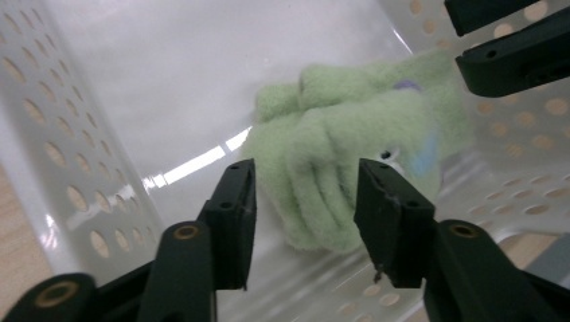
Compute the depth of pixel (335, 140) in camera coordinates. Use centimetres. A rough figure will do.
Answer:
About 10 cm.
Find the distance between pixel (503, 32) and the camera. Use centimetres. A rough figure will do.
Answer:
About 15 cm.
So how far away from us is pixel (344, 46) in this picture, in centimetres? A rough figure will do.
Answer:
About 19 cm.
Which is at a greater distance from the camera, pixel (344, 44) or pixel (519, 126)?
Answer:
Pixel (344, 44).
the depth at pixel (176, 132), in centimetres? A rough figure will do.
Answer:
About 16 cm.
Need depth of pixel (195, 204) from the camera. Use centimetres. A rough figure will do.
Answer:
About 16 cm.
